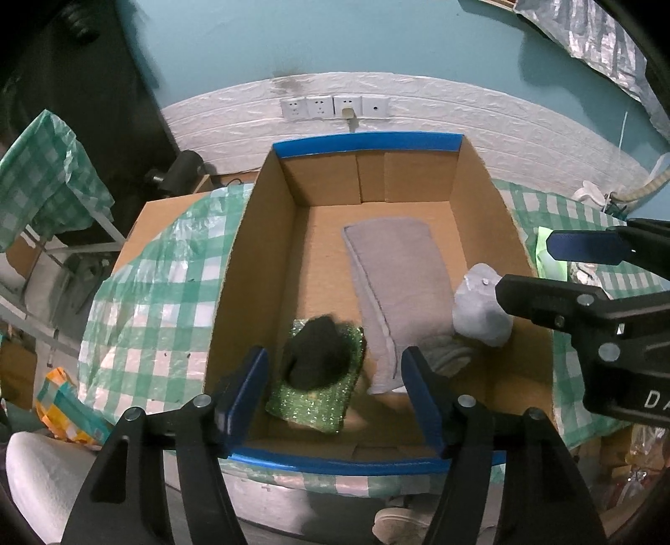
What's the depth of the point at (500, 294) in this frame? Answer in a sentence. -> The point at (500, 294) is at a depth of 9.7 cm.
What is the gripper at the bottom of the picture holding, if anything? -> The gripper is open and isn't holding anything.
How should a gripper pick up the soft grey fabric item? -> Pinch a fold gently and lift slowly
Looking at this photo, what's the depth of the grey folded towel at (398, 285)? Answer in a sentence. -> Along the camera's viewing axis, the grey folded towel at (398, 285) is 22.9 cm out.
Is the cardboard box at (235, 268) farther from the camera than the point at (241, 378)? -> yep
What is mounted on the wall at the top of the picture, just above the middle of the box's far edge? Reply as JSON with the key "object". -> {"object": "row of white power sockets"}
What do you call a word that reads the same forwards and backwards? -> A palindrome
